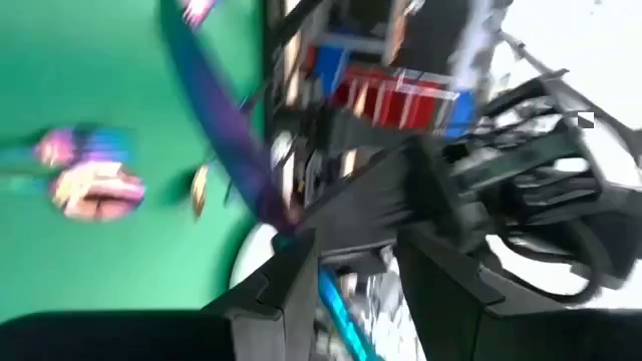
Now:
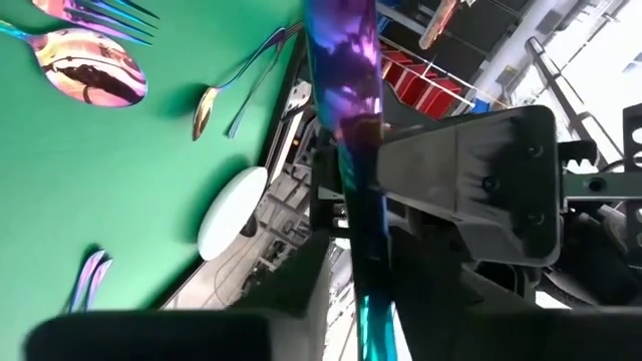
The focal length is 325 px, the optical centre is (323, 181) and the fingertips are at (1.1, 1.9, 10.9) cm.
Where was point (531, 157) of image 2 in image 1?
[431, 171]
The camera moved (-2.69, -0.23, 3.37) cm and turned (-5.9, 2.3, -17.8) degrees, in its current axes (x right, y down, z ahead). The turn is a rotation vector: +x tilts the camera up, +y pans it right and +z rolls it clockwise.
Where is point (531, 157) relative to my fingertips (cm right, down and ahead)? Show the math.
Match in image 1: (431, 171)
Lens distortion: small
Corrected for the turn = (431, 171) rotated by (5.9, -2.3, 17.8) degrees = (420, 169)
Parallax in x = 420 - 531 = -111 px
Pixels from centre = 420 - 323 = 97 px
Depth = (focal length * move right - pixels from centre * move ahead) / parallax = (325 * (-2.69) - 97 * 3.37) / (-111) = (-874.25 - 326.89) / (-111) = -1201.14 / (-111) = 10.8 cm
Right of the camera = (x - centre x) * depth / focal length = (531 - 323) * 10.8 / 325 = 6.9 cm
Down from the camera = (y - centre y) * depth / focal length = (157 - 181) * 10.8 / 325 = -0.8 cm
Offset = (right, down, depth) - fingertips = (6.9, -0.8, 10.8) - (1.1, 1.9, 10.9) = (5.8, -2.7, -0.1) cm
If I closed now, would that point be between the fingertips? no
